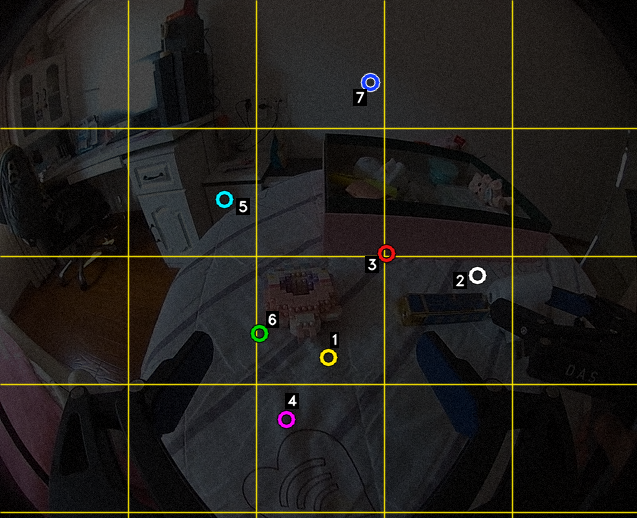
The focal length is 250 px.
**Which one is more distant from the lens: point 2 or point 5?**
point 5

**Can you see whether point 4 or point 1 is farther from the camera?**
point 1

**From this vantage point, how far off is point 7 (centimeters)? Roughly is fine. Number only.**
103

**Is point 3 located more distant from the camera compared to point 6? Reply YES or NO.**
YES

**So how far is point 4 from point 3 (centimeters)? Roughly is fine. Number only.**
17

